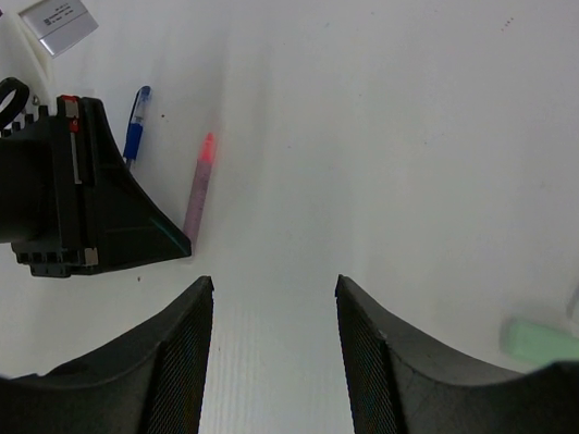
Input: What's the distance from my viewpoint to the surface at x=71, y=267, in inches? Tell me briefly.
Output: In this image, the depth of the surface at x=71, y=267 is roughly 9.0 in.
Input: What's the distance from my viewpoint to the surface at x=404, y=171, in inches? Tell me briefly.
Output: In this image, the depth of the surface at x=404, y=171 is roughly 12.3 in.
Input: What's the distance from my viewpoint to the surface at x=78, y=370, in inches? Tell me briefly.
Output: In this image, the depth of the surface at x=78, y=370 is roughly 2.8 in.
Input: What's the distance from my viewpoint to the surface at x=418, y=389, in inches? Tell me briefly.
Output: In this image, the depth of the surface at x=418, y=389 is roughly 2.5 in.
